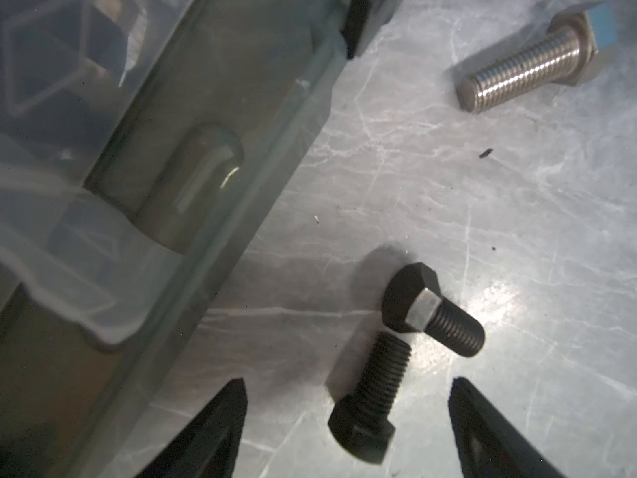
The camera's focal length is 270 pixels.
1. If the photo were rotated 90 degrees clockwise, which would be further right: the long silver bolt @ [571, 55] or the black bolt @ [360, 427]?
The long silver bolt
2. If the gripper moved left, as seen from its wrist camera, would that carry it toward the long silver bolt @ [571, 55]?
No
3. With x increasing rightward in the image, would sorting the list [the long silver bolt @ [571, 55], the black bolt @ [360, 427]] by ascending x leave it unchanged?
No
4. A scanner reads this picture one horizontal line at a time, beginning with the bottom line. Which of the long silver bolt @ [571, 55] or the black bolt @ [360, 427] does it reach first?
The black bolt
